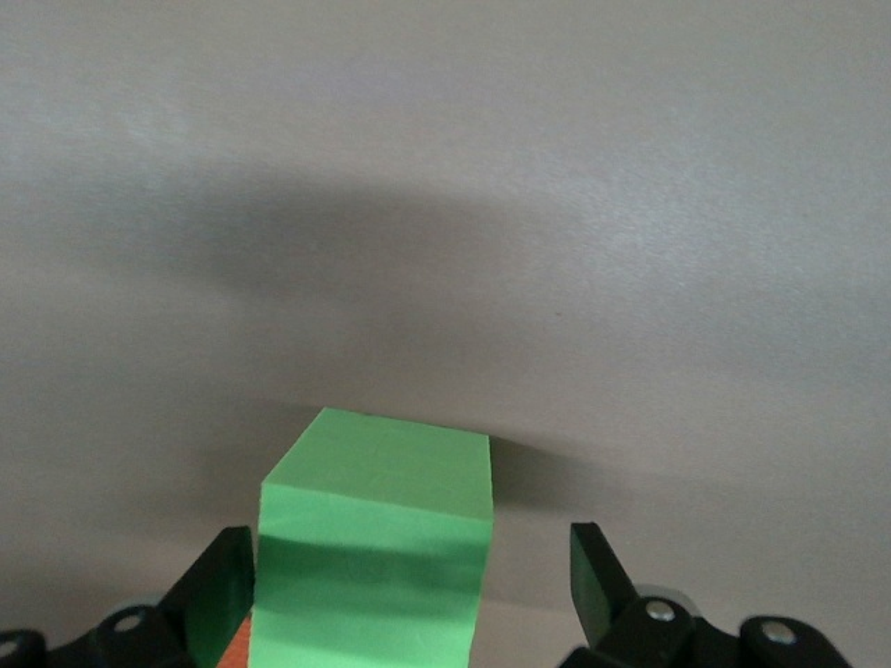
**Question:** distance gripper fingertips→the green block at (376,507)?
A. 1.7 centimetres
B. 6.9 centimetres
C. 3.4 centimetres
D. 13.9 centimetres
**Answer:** C. 3.4 centimetres

